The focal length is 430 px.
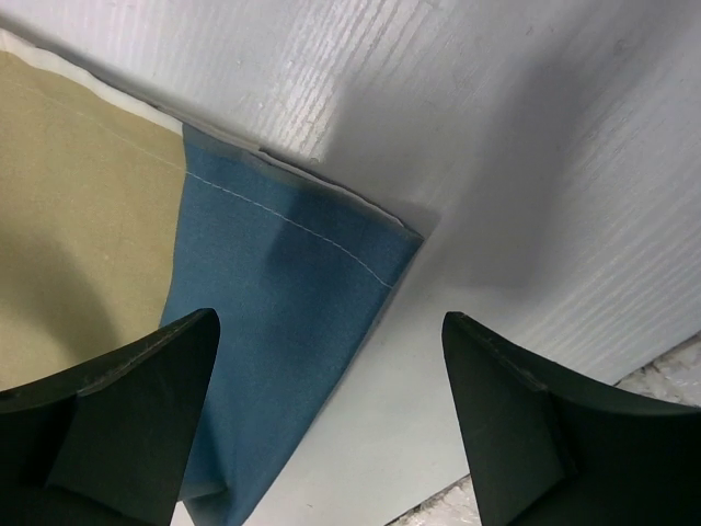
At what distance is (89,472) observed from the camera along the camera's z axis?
7.6 centimetres

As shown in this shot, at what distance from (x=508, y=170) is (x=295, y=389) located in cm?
13.6

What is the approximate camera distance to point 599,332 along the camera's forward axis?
0.156m

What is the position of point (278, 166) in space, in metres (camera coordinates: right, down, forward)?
(-0.024, -0.037, 0.154)

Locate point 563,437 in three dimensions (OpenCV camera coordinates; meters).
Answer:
(0.035, 0.027, 0.069)

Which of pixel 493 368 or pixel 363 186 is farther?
pixel 363 186

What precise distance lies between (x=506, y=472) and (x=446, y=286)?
0.079 metres

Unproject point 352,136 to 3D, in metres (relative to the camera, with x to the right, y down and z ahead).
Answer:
(0.002, -0.044, 0.142)

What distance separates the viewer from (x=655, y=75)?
0.370ft

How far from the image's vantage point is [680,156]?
0.396 feet

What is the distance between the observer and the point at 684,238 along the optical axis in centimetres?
13.2

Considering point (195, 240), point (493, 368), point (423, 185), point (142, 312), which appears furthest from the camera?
point (142, 312)

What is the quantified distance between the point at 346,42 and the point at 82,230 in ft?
0.482

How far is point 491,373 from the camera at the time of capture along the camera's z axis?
0.335ft

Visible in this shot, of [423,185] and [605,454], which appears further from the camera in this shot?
[423,185]

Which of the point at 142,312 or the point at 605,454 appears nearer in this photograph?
the point at 605,454

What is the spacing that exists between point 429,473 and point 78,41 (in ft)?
0.800

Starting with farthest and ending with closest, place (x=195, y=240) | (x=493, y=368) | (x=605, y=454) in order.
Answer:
(x=195, y=240), (x=493, y=368), (x=605, y=454)

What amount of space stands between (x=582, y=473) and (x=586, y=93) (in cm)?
10.2

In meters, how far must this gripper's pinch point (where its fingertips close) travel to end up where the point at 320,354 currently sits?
0.045

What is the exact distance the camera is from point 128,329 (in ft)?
0.729

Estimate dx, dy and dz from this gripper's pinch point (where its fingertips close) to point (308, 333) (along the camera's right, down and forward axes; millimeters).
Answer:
(-11, 11, 37)

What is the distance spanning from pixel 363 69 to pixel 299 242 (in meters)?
0.067

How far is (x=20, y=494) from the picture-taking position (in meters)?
0.063

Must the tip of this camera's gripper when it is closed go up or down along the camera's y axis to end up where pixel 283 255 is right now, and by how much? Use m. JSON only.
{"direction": "up", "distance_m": 0.023}

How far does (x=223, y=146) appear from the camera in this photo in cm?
15.1

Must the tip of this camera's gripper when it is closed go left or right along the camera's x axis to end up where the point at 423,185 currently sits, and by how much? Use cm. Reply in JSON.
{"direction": "right", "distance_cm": 3.1}
